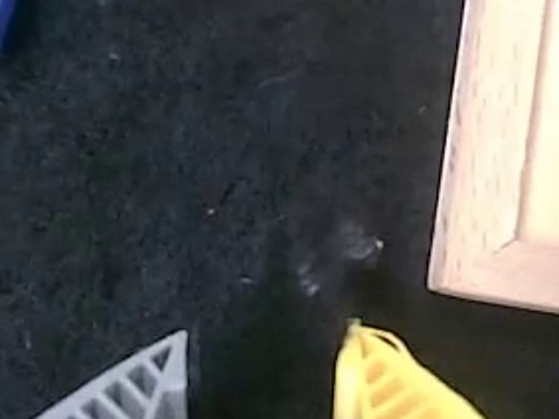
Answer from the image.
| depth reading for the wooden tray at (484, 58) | 13.8 centimetres |
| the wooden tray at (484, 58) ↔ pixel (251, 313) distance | 5.2 centimetres |
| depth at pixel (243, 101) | 13.7 centimetres |
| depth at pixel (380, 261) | 13.7 centimetres |
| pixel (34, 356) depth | 13.2 centimetres |
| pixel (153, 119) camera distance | 13.6 centimetres |
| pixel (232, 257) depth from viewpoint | 13.5 centimetres |
